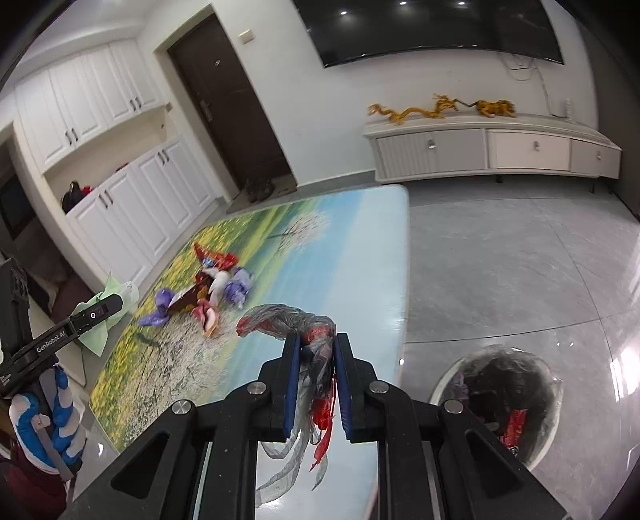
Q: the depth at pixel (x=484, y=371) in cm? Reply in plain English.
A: Close to 32.3 centimeters.
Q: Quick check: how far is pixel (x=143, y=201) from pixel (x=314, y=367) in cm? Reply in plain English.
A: That's roughly 216.7 centimeters.
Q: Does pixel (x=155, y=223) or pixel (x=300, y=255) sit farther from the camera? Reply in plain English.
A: My answer is pixel (x=155, y=223).
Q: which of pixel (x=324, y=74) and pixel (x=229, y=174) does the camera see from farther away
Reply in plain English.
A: That's pixel (x=229, y=174).
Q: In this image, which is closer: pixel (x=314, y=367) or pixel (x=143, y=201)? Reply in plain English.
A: Should be pixel (x=314, y=367).
